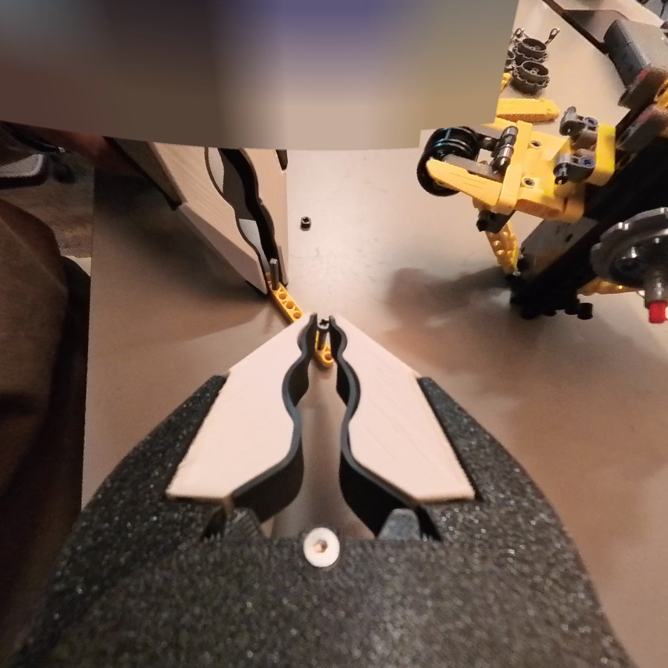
Prompt: Given 0.1 m, is the surface at (373, 169) nearer the camera than that?
Response: no

Prompt: which is nearer, the surface at (101, 243) or the surface at (11, 486)
Response: the surface at (11, 486)

Prompt: What is the direct line distance between the surface at (60, 430) and the surface at (373, 169) in m?
Response: roughly 0.280 m

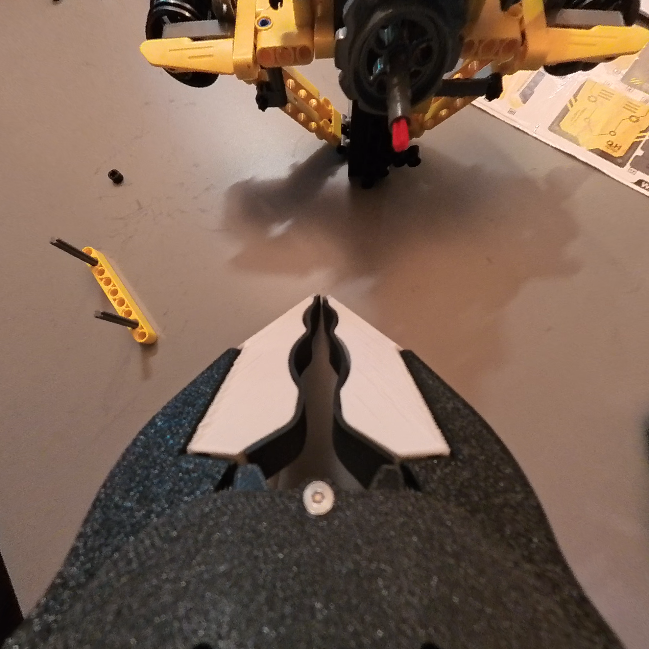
Prompt: Given 0.3 m, is the surface at (212, 177) nearer the camera than that?
Response: yes

Prompt: which is nearer, the surface at (583, 462) or the surface at (505, 131)
Response: the surface at (583, 462)

Prompt: What is the direct line distance between the surface at (119, 313) and the surface at (212, 177) in m?
Response: roughly 0.103 m

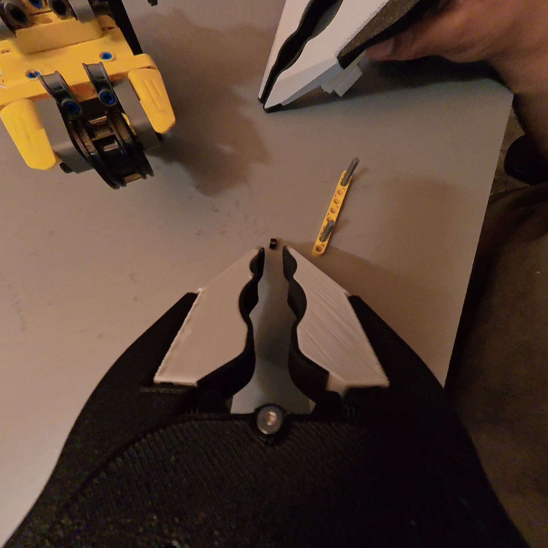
Prompt: Given 0.09 m, is the surface at (167, 13) nearer the camera than that?
Response: no

Prompt: which is nearer, the surface at (412, 80) or the surface at (314, 251)
Response: the surface at (314, 251)

Prompt: What is the direct line distance between the surface at (493, 203) and the surface at (314, 251) in m?
Response: roughly 0.180 m

